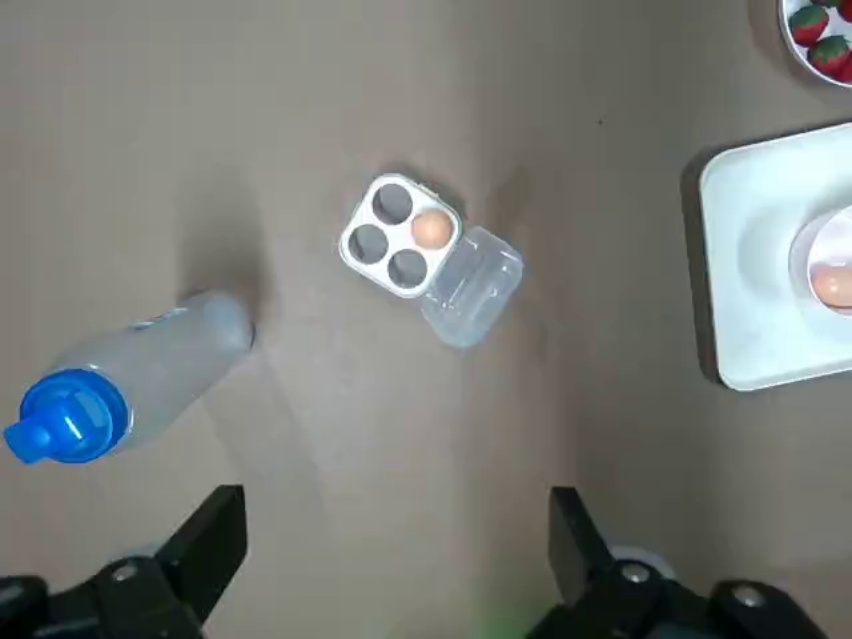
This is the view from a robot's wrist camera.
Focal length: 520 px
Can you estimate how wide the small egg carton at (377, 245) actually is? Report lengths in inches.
4.1 inches
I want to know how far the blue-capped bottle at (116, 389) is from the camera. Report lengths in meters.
0.344 meters
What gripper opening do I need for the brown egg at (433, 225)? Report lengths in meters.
0.040 meters
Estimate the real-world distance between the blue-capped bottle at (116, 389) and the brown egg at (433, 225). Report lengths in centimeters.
29.6 centimeters
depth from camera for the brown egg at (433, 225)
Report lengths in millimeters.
495 millimeters
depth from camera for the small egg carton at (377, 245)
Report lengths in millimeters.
539 millimeters
